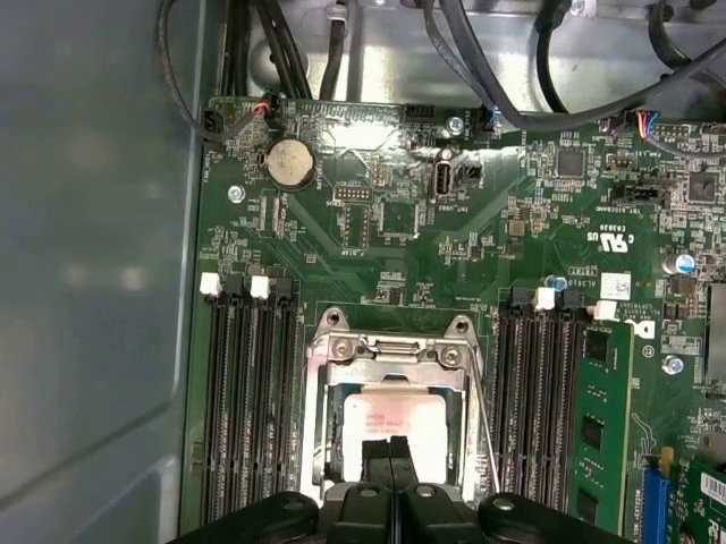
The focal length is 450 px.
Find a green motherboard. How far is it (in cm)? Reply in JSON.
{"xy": [412, 220], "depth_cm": 19.7}
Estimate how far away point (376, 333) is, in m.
0.193
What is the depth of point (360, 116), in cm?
19.9
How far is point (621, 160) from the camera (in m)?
0.196
